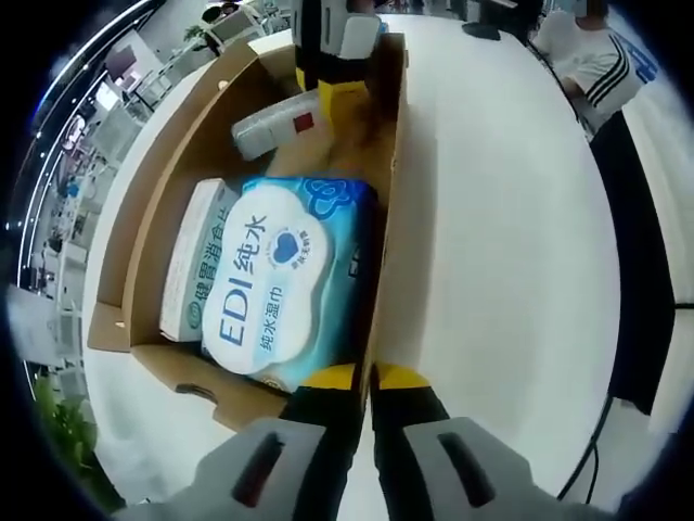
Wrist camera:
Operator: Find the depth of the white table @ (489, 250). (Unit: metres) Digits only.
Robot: 0.158
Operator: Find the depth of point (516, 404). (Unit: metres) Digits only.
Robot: 0.125
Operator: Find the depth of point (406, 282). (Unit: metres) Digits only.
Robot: 0.163
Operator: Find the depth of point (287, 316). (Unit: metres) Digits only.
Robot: 0.106
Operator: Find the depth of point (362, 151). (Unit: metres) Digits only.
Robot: 0.187
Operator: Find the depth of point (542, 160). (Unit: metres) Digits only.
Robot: 0.166
